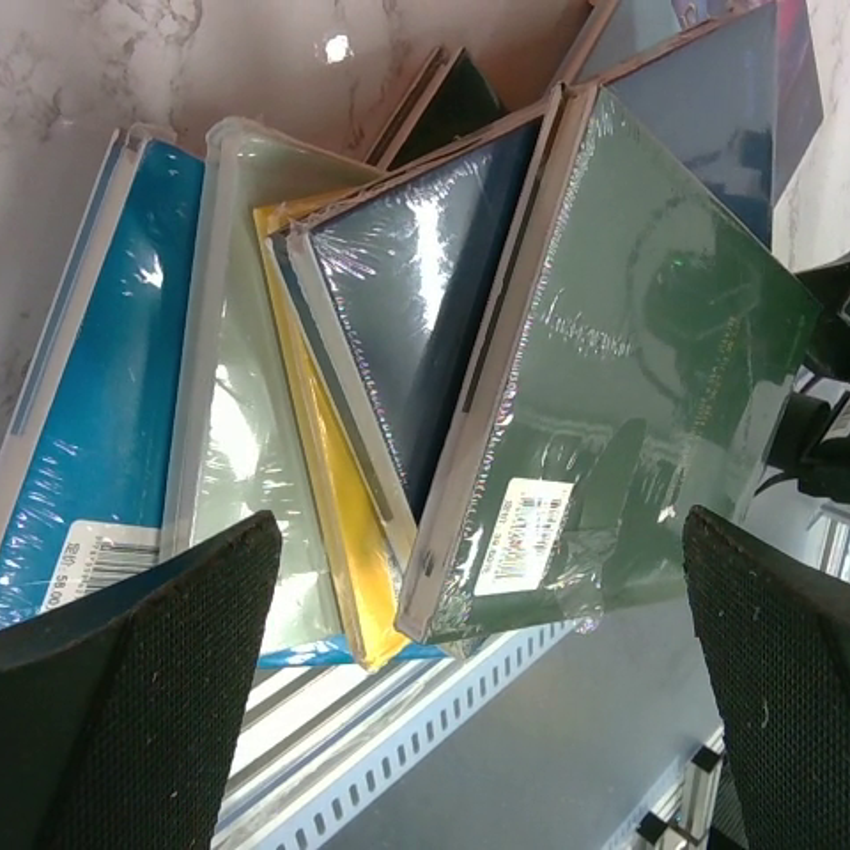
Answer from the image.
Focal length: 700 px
**Which way — left or right — should the gripper slide to line up with the yellow book at (360, 556)?
A) right B) left**
B

**Judging by the image, which way, down or up, should the yellow book at (360, 556) go to reach the teal book at (643, 337)?
A) down B) up**
B

**In relation to the teal book at (643, 337), is the yellow book at (360, 556) right or left in the image?
A) right B) left**
B

**Does moving the gripper forward 2 in result in the fingertips passing the yellow book at (360, 556)?
A) No B) Yes**
B

